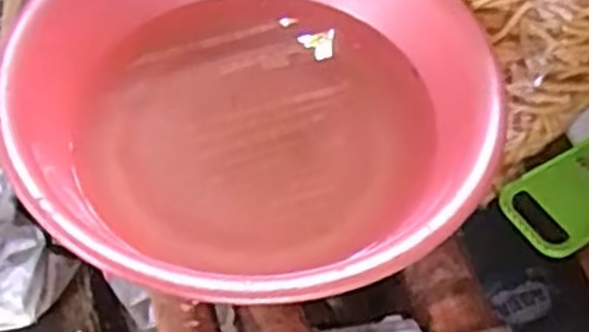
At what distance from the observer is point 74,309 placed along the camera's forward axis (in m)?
1.603

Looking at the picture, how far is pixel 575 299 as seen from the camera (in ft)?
4.065

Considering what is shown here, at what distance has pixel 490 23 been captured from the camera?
30.29 inches

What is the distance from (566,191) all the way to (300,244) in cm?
26.1

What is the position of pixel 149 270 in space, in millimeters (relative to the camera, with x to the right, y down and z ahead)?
(-101, 72, 580)

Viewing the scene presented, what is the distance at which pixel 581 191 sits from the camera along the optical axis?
774 mm

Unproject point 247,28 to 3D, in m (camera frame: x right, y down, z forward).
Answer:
(-0.048, -0.141, 0.845)

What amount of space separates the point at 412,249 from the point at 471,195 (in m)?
0.065

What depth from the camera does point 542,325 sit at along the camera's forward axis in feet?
4.094

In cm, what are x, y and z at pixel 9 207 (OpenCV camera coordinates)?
(-53.6, 7.7, 155.4)

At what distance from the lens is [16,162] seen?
2.011 feet

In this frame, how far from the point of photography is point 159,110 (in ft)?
2.427

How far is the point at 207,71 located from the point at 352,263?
0.327 meters

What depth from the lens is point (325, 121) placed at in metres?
0.834

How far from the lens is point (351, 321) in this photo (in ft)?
3.375
